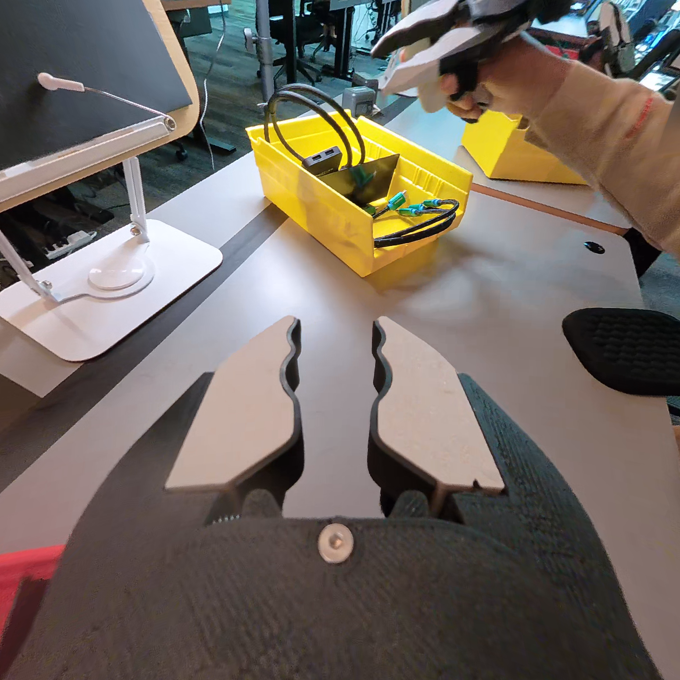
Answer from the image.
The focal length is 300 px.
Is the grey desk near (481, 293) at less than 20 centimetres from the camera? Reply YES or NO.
NO
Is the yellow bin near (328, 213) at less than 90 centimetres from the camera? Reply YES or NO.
YES
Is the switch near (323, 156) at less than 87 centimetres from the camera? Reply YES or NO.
YES
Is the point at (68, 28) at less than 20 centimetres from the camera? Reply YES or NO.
NO
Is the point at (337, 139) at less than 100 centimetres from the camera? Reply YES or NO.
YES
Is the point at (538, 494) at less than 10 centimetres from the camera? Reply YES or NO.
YES
